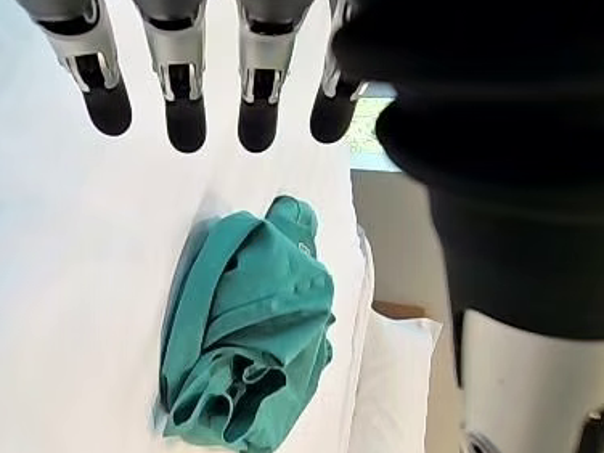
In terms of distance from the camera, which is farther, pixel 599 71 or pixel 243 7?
pixel 243 7

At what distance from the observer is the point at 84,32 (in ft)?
0.38

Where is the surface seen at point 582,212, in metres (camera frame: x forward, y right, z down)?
(0.066, 0.034, -0.002)

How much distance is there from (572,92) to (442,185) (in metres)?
0.02

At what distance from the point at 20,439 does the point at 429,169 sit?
0.21 meters

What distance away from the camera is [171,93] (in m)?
0.16

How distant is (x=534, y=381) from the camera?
0.288 ft

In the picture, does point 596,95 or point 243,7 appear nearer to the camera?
point 596,95

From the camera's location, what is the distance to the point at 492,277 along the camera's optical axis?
7.9 centimetres

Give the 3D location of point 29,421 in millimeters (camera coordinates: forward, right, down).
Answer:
(206, -119, 85)

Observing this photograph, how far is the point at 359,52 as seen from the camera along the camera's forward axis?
0.231 ft

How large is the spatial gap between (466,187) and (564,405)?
1.81 inches

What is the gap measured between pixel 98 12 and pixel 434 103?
3.21 inches

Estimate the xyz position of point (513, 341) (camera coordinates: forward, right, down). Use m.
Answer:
(0.085, 0.034, 0.019)

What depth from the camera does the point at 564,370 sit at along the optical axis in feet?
0.27

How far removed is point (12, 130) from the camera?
0.20 m

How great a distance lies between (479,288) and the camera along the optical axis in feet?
0.27

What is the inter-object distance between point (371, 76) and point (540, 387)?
59 mm

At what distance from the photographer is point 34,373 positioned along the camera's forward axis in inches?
8.25
